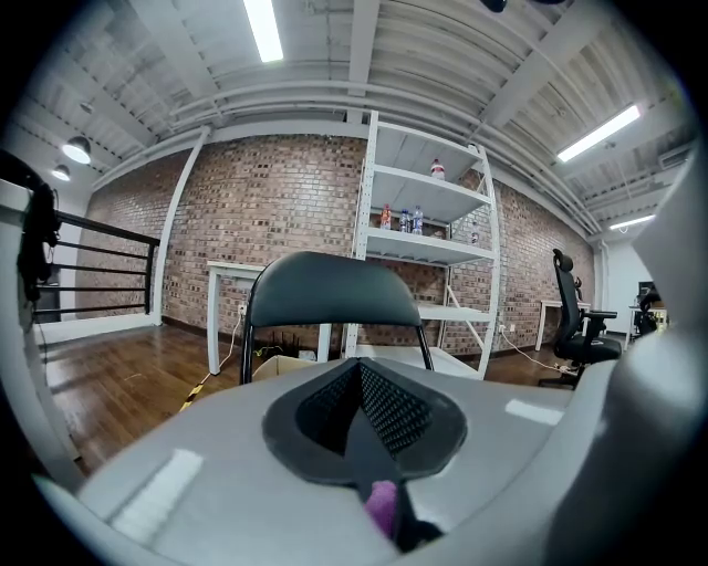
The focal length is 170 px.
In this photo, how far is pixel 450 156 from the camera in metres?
1.095

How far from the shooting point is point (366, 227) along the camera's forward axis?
0.882 metres

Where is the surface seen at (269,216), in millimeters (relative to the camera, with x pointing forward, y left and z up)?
(1468, 835, 618)

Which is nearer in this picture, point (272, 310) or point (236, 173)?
point (272, 310)

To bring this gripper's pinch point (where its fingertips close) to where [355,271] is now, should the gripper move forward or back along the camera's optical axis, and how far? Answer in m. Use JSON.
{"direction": "forward", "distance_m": 0.331}

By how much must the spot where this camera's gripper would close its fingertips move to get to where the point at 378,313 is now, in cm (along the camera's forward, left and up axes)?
(31.5, -5.4, -3.6)

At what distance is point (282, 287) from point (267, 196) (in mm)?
1607

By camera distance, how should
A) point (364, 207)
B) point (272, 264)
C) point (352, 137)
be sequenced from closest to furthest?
point (272, 264) < point (364, 207) < point (352, 137)

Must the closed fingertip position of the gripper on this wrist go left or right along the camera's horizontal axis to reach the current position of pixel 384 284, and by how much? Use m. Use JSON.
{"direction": "right", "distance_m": 0.074}

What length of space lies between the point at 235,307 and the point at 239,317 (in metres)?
0.113

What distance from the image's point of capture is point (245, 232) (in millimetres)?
1442

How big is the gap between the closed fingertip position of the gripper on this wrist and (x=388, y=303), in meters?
0.343

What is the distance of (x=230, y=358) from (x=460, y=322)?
2212mm

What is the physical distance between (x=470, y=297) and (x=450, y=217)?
892mm

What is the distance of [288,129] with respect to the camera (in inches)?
59.27

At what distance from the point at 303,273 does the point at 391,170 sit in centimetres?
91.0

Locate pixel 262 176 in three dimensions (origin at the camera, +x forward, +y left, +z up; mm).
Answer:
(1472, 978, 1094)

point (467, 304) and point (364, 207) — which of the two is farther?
point (467, 304)

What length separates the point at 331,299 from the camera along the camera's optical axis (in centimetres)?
37.8

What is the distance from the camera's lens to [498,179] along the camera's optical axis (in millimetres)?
1761

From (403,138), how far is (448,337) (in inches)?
74.22

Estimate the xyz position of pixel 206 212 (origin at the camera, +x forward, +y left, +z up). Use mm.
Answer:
(1410, 1644, 737)

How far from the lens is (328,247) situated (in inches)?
59.42

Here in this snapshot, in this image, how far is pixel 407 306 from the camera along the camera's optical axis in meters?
0.459

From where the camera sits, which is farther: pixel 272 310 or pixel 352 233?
pixel 352 233

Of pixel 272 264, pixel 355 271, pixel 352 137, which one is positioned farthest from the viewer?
pixel 352 137

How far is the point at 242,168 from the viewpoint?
1455 millimetres
